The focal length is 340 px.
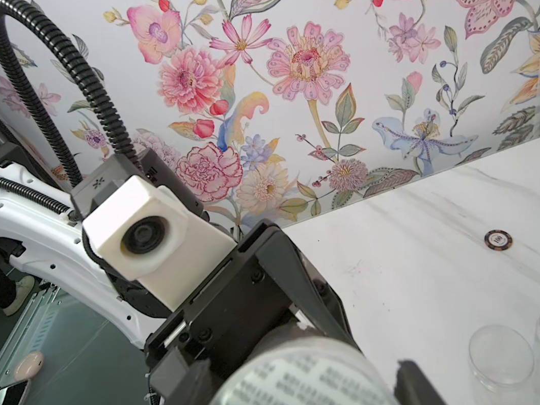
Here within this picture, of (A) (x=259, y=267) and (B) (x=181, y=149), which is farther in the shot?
(B) (x=181, y=149)

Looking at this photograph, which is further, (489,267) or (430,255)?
(430,255)

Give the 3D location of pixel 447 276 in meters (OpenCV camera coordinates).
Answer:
(0.290, 0.111, 0.534)

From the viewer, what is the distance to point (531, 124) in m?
0.704

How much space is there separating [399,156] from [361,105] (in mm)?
157

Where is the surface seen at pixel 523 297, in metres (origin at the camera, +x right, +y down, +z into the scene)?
(0.367, 0.128, 0.463)

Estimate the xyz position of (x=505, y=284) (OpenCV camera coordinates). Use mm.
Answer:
(355, 114, 485)

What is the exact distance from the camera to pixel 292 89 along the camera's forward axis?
0.659 m

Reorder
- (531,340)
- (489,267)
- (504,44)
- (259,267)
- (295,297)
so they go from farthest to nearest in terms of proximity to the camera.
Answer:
1. (504,44)
2. (489,267)
3. (531,340)
4. (259,267)
5. (295,297)

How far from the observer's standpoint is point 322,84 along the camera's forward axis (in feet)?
2.151

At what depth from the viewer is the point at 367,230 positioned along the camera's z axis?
67.1 centimetres

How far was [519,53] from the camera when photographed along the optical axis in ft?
2.025

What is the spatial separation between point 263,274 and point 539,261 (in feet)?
1.672

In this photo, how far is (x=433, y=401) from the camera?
0.075m

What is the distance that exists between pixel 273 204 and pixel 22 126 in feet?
1.669

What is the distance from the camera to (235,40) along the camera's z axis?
60.4 centimetres

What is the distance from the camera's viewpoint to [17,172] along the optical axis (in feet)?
1.243

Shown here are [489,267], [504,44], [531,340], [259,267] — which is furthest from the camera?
[504,44]

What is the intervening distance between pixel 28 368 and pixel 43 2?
0.648 meters

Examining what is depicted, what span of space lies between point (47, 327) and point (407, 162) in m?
0.909

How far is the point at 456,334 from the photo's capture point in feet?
1.540

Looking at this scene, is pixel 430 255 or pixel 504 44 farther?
pixel 504 44

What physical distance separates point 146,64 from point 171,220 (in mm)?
552
